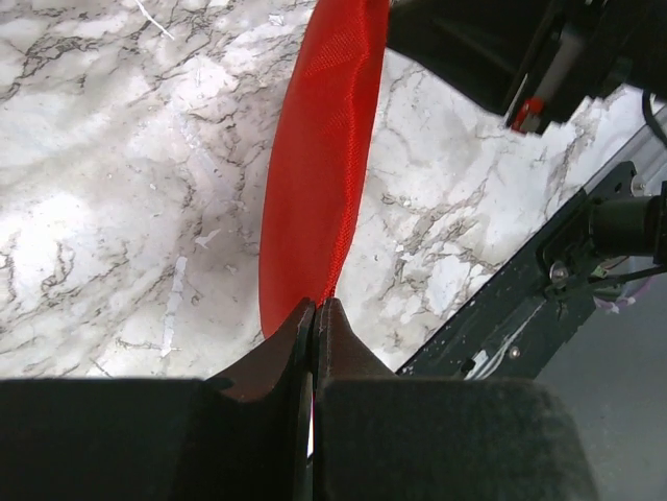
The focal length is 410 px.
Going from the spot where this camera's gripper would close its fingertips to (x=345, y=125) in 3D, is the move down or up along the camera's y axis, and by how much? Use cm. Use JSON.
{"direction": "up", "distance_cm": 6.2}

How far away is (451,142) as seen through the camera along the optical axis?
359 millimetres

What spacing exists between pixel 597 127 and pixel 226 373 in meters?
0.526

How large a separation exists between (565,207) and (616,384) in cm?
23.5

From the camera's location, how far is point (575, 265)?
1.420 ft

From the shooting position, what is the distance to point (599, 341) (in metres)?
0.474

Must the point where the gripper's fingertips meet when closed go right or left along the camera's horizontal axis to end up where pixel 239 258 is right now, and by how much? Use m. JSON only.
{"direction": "left", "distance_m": 0.058}

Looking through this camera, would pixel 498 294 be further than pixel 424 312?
Yes

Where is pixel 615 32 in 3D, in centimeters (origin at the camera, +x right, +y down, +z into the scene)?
(9.0, -7.2, 13.1)

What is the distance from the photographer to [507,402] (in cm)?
3.2

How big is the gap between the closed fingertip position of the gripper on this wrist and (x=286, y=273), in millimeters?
17

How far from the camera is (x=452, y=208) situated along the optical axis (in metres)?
0.362

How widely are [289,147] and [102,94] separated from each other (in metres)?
0.149

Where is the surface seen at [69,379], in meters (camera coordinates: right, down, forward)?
(-0.022, 0.010, 0.034)

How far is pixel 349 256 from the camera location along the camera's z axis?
0.314 metres

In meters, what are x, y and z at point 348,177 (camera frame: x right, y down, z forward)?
(0.004, -0.026, 0.134)

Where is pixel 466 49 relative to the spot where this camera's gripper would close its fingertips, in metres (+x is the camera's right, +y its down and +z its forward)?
(0.066, -0.112, 0.035)

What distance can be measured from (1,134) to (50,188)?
0.111 feet

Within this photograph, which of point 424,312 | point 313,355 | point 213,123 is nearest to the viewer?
point 313,355

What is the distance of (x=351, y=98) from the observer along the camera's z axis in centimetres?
13.8

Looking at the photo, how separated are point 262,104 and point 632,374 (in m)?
0.544

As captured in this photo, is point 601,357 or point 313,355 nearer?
point 313,355

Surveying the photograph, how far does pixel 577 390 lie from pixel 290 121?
465 mm

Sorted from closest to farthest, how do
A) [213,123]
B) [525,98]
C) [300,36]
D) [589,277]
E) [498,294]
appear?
1. [525,98]
2. [213,123]
3. [300,36]
4. [498,294]
5. [589,277]

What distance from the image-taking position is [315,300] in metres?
0.134

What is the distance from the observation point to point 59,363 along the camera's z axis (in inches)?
8.94

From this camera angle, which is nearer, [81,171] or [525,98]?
[525,98]
